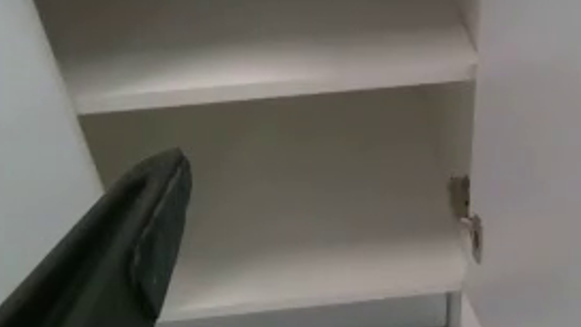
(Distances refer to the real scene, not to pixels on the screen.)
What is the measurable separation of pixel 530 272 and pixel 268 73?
0.968 feet

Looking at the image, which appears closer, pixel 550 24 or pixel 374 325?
pixel 550 24

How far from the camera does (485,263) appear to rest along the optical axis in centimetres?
69.7

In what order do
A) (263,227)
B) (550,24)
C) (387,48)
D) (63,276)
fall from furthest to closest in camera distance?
(263,227)
(387,48)
(550,24)
(63,276)

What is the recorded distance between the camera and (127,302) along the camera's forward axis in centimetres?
10.4

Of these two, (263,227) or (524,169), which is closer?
(524,169)

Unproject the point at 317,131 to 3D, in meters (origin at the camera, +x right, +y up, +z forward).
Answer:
(0.037, 0.043, 0.971)

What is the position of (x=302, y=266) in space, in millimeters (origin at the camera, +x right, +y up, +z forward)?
(14, -120, 814)

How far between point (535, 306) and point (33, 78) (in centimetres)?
46.5

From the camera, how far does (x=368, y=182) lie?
0.893 m

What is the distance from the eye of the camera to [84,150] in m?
0.669

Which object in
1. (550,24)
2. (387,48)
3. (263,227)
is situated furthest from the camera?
(263,227)

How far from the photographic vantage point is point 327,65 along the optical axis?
2.128 ft

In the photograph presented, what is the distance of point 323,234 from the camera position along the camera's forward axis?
33.26 inches

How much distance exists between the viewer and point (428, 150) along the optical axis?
0.916 metres

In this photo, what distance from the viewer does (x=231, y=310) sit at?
0.798 m

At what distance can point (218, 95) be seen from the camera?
633mm

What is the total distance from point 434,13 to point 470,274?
288mm

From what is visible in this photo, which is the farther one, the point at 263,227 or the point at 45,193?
the point at 263,227

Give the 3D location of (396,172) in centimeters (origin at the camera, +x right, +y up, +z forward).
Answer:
(13.7, -1.2, 90.1)

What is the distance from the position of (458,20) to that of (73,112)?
0.372 m

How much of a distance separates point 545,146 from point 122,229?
17.66 inches

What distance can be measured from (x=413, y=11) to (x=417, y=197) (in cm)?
25.3
